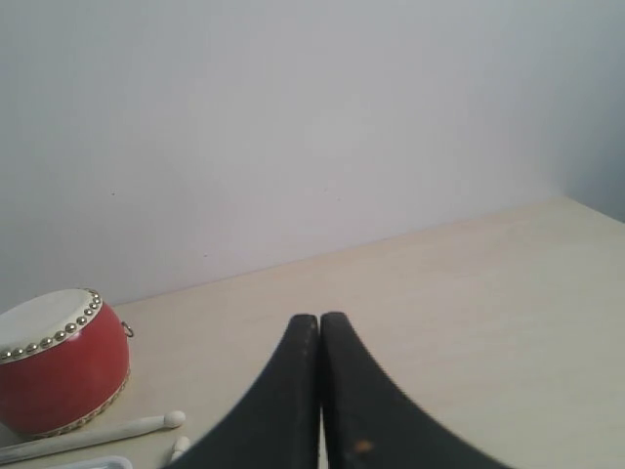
the drum @ (59, 362) side-to-side offset from the fingertips: left: 22.9 centimeters
the drum @ (59, 362) depth estimate: 44.4 centimeters
Hand cam up/down from the gripper axis for the drum @ (59, 362): down
